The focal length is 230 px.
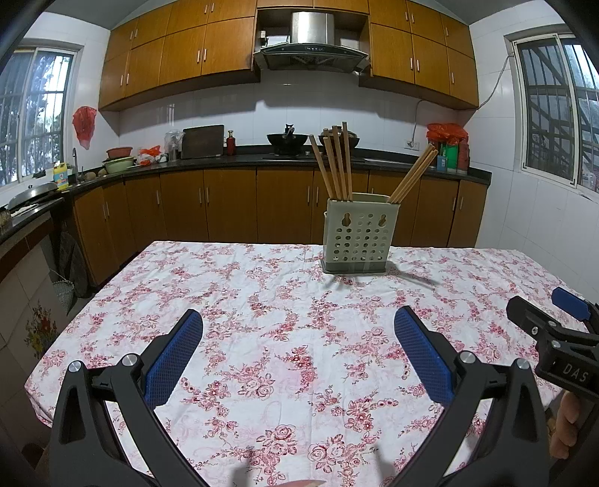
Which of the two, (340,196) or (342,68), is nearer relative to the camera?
(340,196)

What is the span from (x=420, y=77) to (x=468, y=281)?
6.011 feet

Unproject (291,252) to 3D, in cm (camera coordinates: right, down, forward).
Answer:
(-1.7, 2.1, 52.0)

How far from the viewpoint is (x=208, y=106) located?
1774 millimetres

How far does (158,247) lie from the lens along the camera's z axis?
20.36 inches

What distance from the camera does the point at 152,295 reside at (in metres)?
0.340

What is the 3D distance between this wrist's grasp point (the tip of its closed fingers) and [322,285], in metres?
0.281

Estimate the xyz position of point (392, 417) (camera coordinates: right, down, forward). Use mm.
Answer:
(97, 179, 174)

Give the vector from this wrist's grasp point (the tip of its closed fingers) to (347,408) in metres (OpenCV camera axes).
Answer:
(0.051, 0.136, 0.059)

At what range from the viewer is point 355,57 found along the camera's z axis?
129.4 cm

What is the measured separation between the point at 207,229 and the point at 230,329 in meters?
1.482

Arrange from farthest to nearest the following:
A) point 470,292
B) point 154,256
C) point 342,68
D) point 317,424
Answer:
point 342,68 → point 154,256 → point 470,292 → point 317,424

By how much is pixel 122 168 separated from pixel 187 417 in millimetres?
2363

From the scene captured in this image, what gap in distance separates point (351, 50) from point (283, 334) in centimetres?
183.7

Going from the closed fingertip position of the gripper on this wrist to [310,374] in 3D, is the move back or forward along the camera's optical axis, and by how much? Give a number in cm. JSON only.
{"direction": "forward", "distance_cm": 10.3}

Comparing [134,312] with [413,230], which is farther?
[413,230]

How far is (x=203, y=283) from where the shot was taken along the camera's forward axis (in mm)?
390

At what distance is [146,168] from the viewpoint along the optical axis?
1.528 metres

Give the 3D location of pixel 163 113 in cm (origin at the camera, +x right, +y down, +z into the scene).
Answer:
(-135.5, -130.0, 176.2)

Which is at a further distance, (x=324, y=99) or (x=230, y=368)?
(x=324, y=99)

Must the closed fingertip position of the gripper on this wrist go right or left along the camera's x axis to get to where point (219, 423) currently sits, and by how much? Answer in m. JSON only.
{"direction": "left", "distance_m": 0.077}

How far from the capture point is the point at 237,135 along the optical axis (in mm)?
1889

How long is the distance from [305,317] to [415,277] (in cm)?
25.8

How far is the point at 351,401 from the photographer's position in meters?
0.198

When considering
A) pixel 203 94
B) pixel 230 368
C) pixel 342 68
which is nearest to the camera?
pixel 230 368

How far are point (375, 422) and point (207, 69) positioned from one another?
6.806ft

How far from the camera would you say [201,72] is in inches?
52.31
